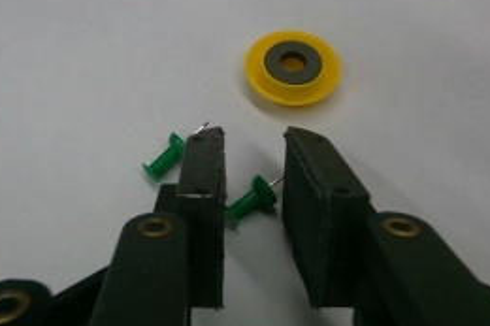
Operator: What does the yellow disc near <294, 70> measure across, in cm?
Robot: That'd be about 2.9 cm.
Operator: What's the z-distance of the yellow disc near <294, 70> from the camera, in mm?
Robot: The camera is 126 mm from the yellow disc near <294, 70>.
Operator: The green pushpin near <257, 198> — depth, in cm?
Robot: The green pushpin near <257, 198> sits about 10.9 cm away.
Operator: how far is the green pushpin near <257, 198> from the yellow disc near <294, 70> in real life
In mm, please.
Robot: Somewhere around 43 mm.
